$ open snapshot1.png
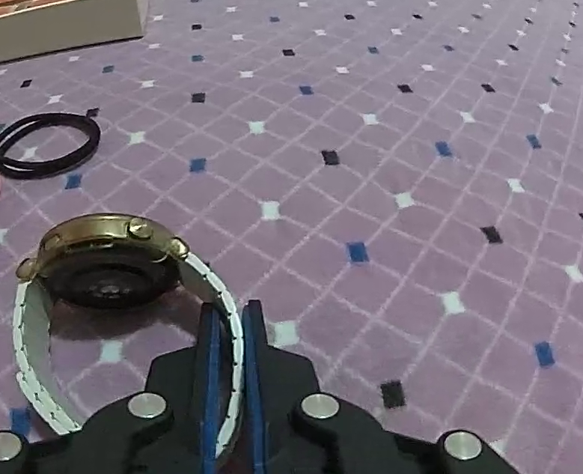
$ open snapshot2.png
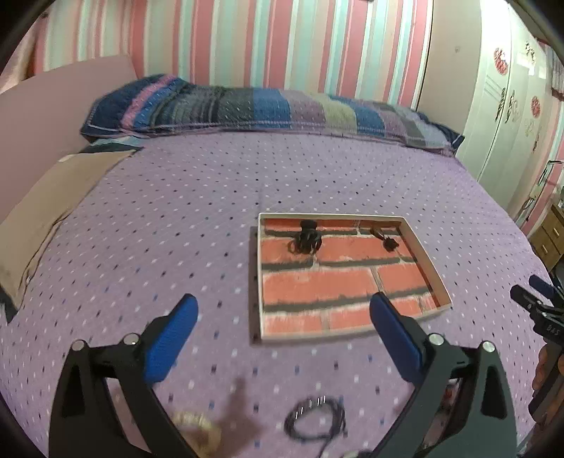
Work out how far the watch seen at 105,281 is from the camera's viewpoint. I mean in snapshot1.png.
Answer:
4.9in
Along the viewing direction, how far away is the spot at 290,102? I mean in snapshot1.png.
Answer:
8.5in
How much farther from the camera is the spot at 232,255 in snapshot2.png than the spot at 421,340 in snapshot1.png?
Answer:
9.6in
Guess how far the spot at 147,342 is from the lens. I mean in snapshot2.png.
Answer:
2.5in
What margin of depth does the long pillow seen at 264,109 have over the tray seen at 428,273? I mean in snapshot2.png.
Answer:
19.8in
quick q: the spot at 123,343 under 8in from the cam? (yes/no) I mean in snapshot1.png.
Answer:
yes
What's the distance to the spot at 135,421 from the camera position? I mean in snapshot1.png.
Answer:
2.9in
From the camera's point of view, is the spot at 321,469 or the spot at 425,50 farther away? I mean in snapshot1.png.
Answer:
the spot at 425,50
